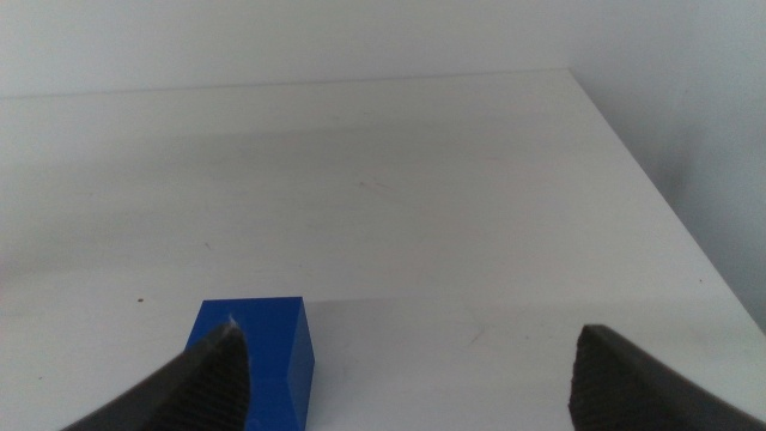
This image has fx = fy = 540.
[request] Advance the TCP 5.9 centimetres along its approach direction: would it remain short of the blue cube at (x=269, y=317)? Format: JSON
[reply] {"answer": true}
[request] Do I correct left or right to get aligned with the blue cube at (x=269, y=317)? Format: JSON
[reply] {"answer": "left"}
